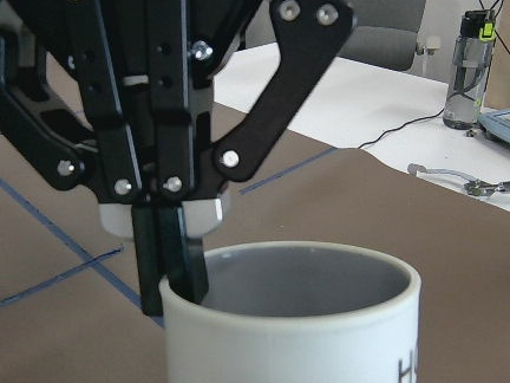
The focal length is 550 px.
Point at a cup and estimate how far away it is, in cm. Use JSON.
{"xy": [291, 365], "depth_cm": 14.9}
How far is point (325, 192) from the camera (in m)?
0.688
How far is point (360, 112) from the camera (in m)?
1.218
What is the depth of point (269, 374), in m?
0.151
